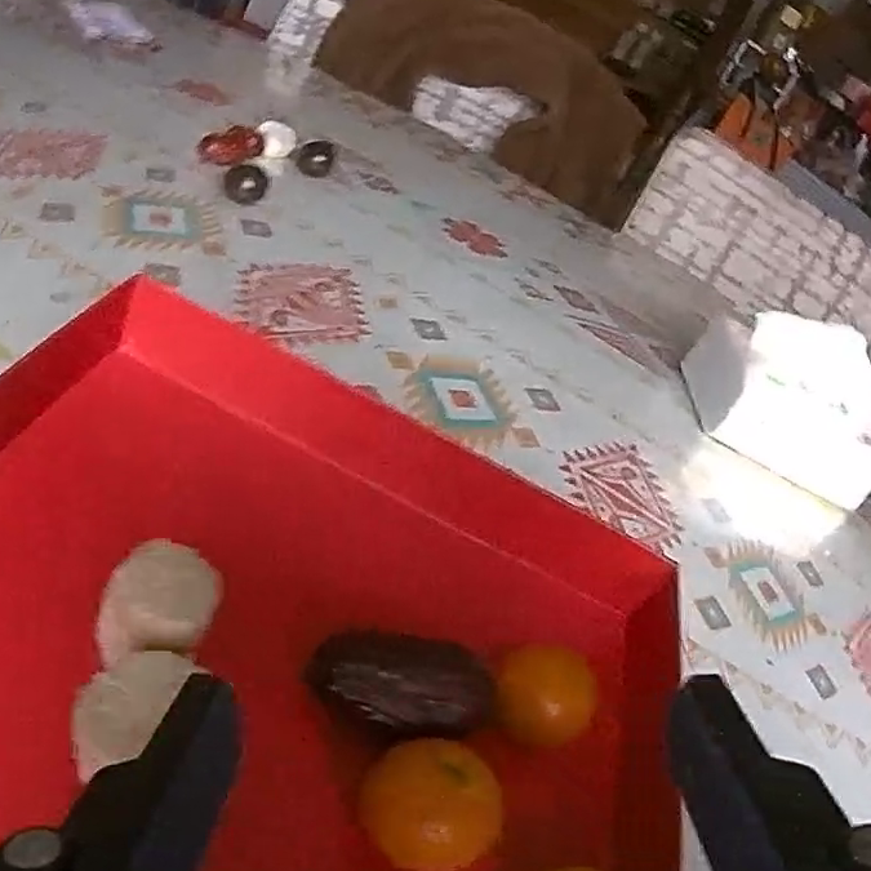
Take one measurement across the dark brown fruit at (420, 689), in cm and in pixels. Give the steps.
Actual size ≈ 5.3 cm
Edges: (304, 673), (495, 700)
Apparent size = √((495 - 304)² + (700 - 673)²) = 193 px
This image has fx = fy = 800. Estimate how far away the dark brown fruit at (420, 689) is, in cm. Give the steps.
Depth = focal length × actual size / apparent size = 800 × 5.3 / 193 = 22.0 cm
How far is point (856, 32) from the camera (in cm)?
352.9
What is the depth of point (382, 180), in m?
0.546
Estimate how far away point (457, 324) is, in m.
0.430
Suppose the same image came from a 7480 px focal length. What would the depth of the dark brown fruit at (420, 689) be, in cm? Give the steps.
Depth = focal length × actual size / apparent size = 7480 × 5.3 / 193 = 205.4 cm
